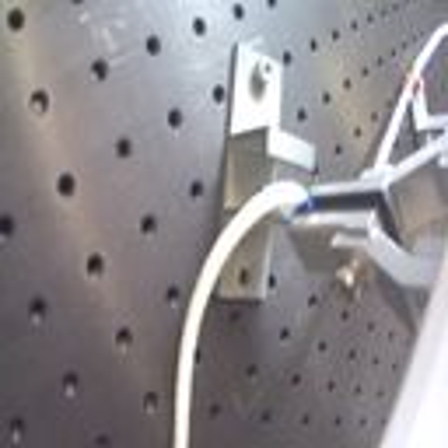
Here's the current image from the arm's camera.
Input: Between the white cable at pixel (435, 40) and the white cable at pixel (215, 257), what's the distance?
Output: 29.0 cm.
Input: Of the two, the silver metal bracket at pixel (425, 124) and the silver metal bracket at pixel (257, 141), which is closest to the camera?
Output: The silver metal bracket at pixel (257, 141).
